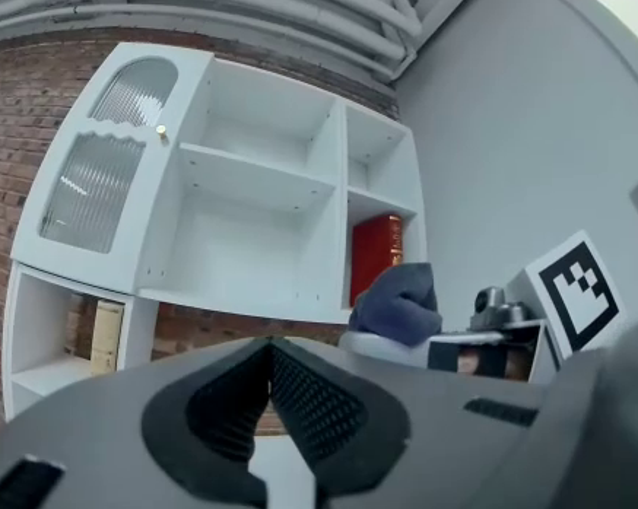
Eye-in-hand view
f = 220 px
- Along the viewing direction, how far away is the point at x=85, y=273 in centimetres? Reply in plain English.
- From the lens, the point at x=85, y=273 is about 25.6 cm away.
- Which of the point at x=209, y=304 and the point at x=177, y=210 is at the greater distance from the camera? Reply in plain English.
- Of the point at x=209, y=304 and the point at x=177, y=210, the one sitting further away is the point at x=177, y=210.
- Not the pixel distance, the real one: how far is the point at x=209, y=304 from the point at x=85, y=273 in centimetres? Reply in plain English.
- Measured in 3D, the distance from the point at x=209, y=304 to the point at x=85, y=273 is 23.9 cm.
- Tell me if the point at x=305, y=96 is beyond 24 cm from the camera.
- Yes.
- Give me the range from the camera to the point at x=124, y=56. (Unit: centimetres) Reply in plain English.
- The distance from the camera to the point at x=124, y=56 is 29.6 cm.
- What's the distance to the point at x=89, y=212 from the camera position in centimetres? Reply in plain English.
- The z-distance from the camera to the point at x=89, y=212 is 27.1 cm.
